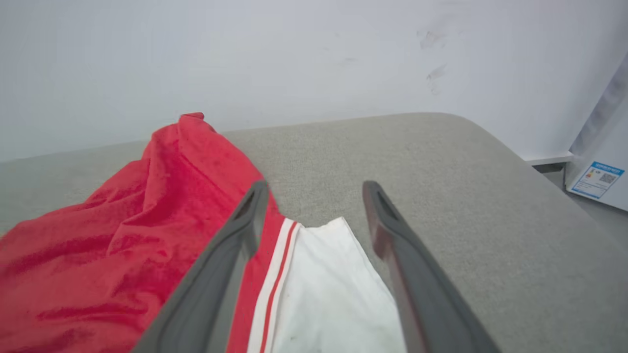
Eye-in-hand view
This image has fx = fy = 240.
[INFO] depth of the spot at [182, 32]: 19.0 in
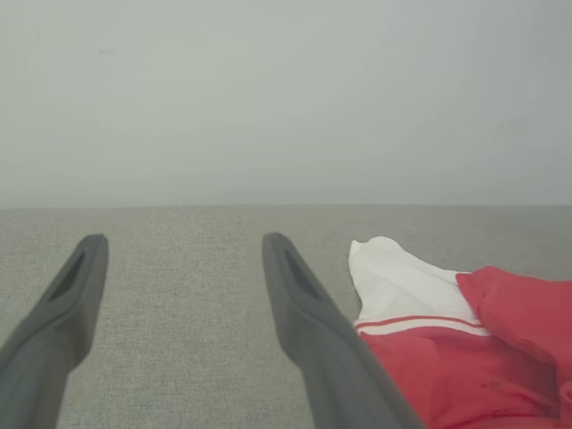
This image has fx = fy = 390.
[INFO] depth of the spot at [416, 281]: 13.7 in
